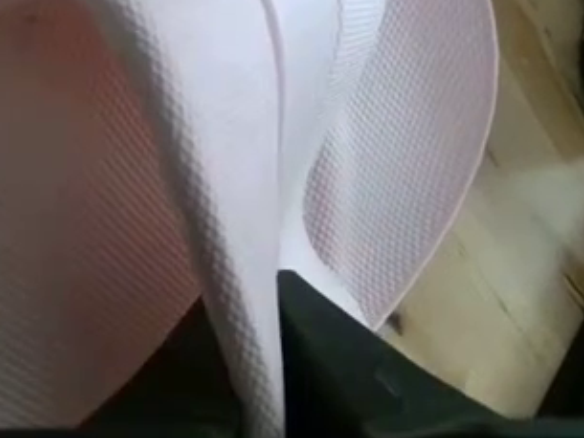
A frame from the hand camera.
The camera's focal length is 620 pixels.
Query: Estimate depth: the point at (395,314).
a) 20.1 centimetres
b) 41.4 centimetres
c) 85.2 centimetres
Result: a)
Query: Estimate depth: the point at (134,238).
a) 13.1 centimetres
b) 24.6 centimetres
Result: a)
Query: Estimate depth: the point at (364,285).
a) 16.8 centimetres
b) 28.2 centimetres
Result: a)
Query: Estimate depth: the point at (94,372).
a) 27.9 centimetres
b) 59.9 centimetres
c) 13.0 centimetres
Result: c)
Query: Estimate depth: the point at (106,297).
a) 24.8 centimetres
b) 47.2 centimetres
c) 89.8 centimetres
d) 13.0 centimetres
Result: d)
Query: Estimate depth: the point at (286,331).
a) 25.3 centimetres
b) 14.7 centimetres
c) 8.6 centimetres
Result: c)
